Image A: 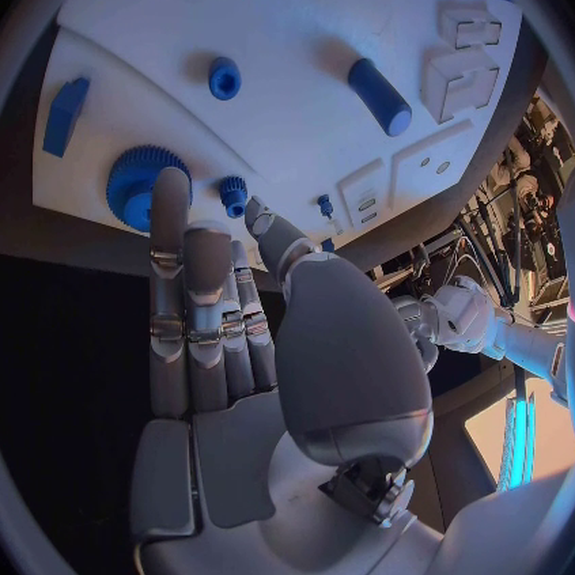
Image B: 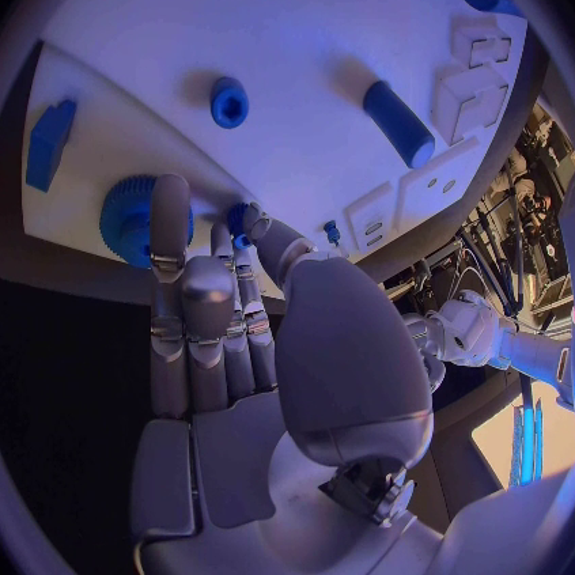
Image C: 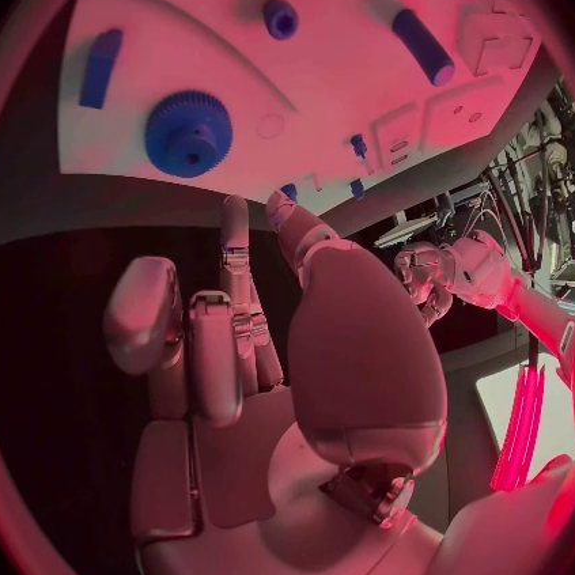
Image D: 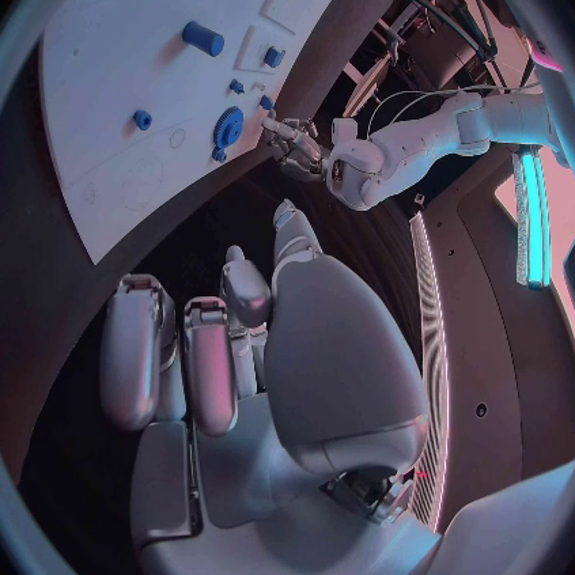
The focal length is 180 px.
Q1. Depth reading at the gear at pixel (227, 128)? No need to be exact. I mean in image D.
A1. 233 millimetres.

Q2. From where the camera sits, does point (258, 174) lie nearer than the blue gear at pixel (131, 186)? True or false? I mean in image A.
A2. False.

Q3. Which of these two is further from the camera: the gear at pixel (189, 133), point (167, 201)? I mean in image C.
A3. Point (167, 201).

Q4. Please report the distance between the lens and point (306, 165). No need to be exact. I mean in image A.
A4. 139 millimetres.

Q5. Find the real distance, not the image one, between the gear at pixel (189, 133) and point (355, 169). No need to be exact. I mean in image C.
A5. 221 millimetres.

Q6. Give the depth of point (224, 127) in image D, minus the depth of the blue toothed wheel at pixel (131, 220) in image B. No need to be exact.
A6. 152 millimetres.

